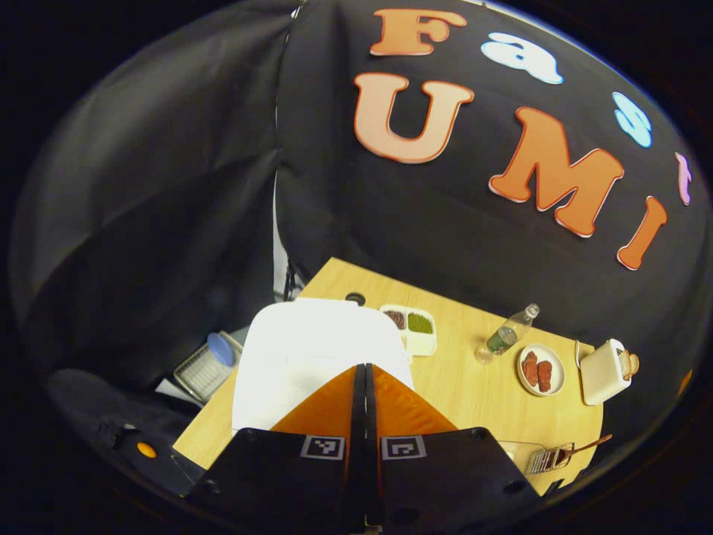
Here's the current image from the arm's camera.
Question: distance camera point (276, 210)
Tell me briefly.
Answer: About 94 cm from the camera.

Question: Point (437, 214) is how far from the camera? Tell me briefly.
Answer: About 65 cm.

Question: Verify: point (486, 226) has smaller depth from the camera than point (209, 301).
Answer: Yes.

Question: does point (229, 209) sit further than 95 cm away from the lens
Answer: No.

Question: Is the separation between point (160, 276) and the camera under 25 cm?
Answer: No.

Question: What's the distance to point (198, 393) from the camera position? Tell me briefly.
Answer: It's roughly 83 cm from the lens.

